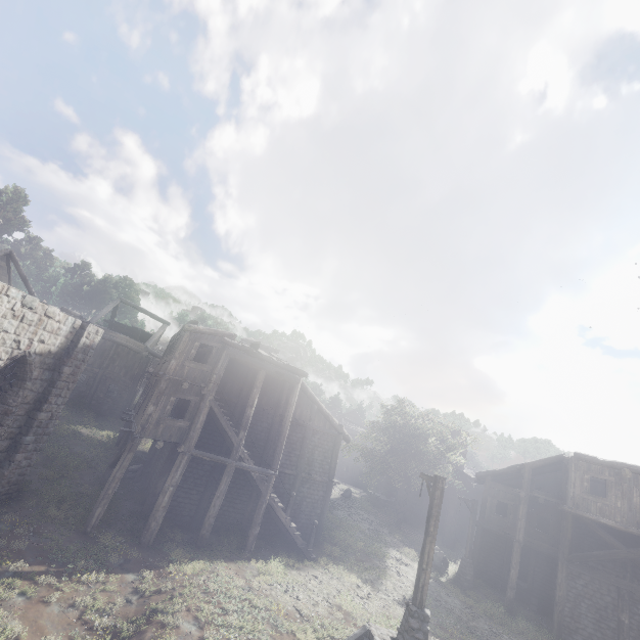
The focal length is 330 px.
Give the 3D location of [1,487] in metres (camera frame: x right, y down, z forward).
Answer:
(-12.37, 6.51, 12.69)

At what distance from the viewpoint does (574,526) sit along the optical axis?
18.1 m

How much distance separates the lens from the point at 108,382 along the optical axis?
25.9 metres

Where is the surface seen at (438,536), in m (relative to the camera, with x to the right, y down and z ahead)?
(11.82, 21.72, 32.92)

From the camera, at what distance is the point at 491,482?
24161 mm

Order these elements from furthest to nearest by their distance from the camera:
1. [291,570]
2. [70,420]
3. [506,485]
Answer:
[506,485]
[70,420]
[291,570]

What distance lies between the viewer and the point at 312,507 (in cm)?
2035

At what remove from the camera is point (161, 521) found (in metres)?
14.4

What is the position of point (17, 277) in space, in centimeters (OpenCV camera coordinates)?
(-5150, -714, 5554)

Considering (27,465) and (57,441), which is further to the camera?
(57,441)

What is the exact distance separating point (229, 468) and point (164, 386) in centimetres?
514

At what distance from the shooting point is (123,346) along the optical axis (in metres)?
26.6

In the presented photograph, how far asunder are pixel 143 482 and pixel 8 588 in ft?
31.1

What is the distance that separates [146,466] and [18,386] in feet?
34.1

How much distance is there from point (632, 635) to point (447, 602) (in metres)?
8.72

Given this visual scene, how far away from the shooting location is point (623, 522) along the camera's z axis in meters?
16.7

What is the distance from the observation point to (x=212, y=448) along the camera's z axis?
18013 mm

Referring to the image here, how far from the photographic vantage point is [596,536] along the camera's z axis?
18.5 m

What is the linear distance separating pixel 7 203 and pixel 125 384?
158ft

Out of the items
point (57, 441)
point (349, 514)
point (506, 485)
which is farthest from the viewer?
point (349, 514)

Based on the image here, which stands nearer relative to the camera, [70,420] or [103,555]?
[103,555]

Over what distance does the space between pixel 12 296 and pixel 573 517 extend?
90.3 ft

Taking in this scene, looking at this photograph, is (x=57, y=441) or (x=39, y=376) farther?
(x=57, y=441)
